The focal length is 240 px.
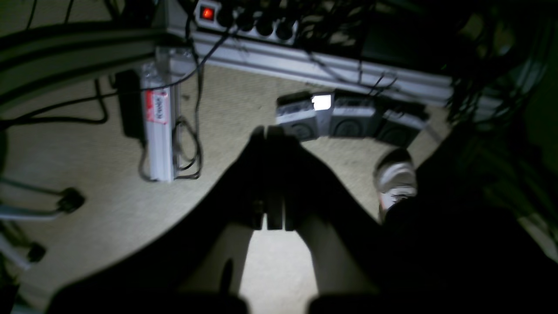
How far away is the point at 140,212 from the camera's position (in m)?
0.857

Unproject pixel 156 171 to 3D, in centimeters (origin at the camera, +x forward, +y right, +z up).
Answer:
(65.0, -33.7, -3.9)

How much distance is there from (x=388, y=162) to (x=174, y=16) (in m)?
0.609

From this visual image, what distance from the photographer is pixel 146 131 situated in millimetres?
602

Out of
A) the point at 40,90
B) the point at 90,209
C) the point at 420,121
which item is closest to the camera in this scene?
the point at 40,90

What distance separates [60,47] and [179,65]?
0.249m

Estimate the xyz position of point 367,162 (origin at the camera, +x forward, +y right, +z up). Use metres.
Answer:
(0.698, 0.255, -0.015)

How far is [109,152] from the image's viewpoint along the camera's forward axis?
2.477 ft

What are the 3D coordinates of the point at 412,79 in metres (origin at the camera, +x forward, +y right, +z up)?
(0.503, 0.279, 0.164)

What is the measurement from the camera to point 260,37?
479mm

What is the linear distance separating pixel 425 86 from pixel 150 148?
26.21 inches

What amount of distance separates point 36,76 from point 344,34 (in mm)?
475

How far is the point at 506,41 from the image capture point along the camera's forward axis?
45.7 cm

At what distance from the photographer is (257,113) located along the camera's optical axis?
25.34 inches

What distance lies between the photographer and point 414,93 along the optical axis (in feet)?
1.696

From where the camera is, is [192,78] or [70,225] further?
[70,225]

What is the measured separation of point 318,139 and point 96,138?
681mm

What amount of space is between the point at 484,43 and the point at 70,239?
4.757 ft

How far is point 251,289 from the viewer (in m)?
1.011

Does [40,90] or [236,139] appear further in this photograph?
[236,139]

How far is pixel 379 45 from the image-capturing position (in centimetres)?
46.6

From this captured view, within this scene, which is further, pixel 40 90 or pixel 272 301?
pixel 272 301

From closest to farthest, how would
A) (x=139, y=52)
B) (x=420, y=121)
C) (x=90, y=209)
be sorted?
(x=139, y=52)
(x=420, y=121)
(x=90, y=209)
